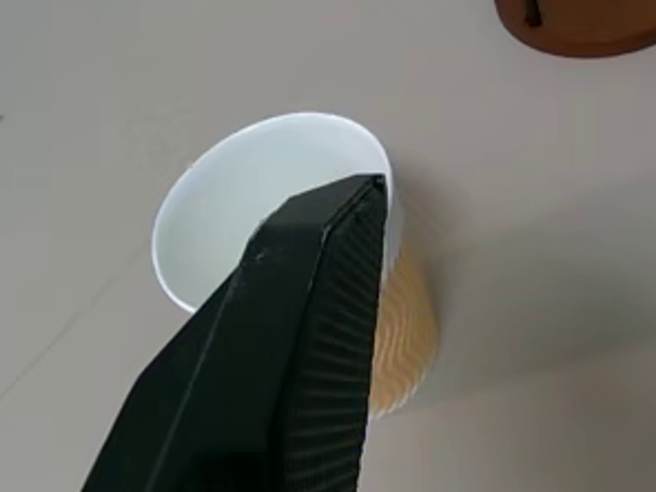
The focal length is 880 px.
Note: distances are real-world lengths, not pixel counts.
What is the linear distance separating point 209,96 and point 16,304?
0.122 metres

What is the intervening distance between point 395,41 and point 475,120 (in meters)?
0.068

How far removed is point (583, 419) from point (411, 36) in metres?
0.202

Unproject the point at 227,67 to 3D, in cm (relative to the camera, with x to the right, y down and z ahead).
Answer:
(-4.8, -8.7, 42.8)

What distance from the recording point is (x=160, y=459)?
0.221 ft

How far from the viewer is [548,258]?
0.312 meters

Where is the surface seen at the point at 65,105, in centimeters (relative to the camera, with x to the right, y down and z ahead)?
(-12.9, -7.1, 45.5)

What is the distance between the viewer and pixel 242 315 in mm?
74

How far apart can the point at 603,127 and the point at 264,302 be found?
11.28 inches

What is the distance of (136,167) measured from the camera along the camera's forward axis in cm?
41.0

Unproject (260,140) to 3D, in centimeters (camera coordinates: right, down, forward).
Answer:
(-2.0, -3.2, 26.9)

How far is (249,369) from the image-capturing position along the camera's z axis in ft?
0.230

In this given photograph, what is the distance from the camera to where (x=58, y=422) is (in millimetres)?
343

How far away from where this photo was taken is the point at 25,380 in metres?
0.362

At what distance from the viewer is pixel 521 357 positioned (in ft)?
0.971

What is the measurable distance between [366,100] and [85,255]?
0.443 ft

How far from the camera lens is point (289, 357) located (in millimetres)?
70
